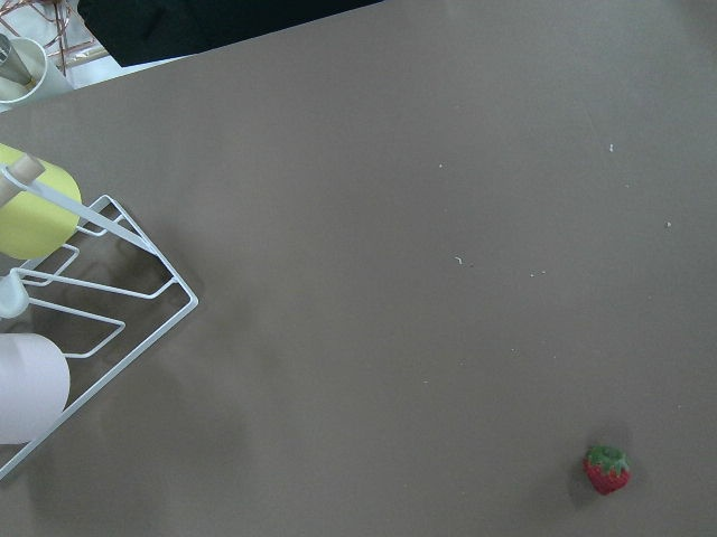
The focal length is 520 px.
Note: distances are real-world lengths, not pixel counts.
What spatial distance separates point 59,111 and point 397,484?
1.514ft

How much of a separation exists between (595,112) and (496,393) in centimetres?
26.1

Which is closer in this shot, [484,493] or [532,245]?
[484,493]

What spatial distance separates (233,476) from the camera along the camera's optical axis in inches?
16.37

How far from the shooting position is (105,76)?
1.964 ft

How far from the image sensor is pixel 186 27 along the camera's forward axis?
535mm

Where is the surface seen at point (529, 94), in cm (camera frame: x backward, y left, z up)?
(-46.7, -15.2, 15.9)

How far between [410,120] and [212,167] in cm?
18.5

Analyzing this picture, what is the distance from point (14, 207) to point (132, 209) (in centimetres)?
13.7

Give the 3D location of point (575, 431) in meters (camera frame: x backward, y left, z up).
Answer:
(-0.403, -0.167, -0.124)

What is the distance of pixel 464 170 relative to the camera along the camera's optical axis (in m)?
0.456

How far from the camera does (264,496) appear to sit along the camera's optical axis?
1.347 feet

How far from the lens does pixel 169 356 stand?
1.446 feet

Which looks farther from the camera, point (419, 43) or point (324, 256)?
point (419, 43)

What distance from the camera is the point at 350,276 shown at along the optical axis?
1.454ft

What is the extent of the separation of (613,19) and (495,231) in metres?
0.232

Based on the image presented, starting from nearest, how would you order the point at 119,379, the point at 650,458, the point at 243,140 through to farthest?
the point at 650,458, the point at 119,379, the point at 243,140

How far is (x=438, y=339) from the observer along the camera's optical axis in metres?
0.426

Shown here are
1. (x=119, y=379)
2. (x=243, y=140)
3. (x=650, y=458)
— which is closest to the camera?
(x=650, y=458)

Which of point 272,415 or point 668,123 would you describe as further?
point 668,123

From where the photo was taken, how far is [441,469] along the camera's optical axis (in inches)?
15.94

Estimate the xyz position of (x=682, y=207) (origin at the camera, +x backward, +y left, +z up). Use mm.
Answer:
(-434, -271, 54)

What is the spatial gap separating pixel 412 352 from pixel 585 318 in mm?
142
